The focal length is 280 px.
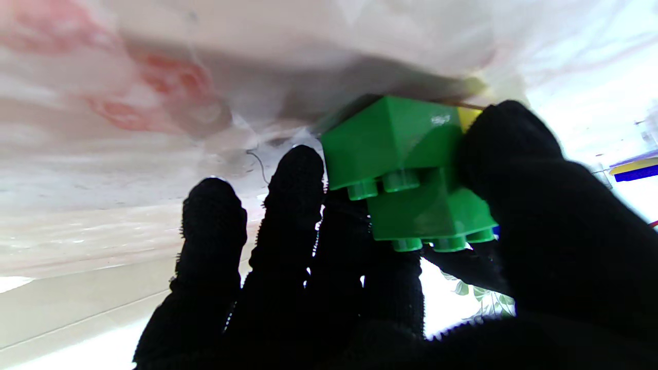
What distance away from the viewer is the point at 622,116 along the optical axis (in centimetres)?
15.9

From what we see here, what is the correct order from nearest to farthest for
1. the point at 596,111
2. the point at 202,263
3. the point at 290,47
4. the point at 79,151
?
the point at 290,47
the point at 79,151
the point at 202,263
the point at 596,111

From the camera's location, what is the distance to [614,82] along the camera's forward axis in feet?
0.346

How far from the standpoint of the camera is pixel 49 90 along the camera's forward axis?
0.051 meters

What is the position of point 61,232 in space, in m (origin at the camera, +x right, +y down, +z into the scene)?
(-0.140, 0.026, 0.150)

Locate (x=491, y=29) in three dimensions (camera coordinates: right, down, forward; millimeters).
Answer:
(37, -34, 61)

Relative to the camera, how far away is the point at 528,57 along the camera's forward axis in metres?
0.075

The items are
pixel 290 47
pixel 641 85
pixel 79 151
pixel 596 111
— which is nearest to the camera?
pixel 290 47

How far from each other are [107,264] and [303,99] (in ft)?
1.253

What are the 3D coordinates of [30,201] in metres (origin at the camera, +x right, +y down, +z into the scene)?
(-0.105, 0.006, 0.100)

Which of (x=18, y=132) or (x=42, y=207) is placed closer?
(x=18, y=132)

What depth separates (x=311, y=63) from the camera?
0.196 ft

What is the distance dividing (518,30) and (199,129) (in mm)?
81

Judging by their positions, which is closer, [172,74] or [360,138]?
[172,74]

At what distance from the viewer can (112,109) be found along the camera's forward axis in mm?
60

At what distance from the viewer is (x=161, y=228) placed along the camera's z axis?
0.645ft

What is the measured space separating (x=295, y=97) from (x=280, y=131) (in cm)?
1.9

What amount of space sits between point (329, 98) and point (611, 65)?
96mm

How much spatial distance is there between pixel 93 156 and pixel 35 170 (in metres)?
0.018

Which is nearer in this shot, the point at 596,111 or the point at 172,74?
the point at 172,74

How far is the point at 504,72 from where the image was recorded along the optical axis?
8.0 centimetres

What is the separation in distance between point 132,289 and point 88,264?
0.086 meters

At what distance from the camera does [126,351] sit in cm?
35.7
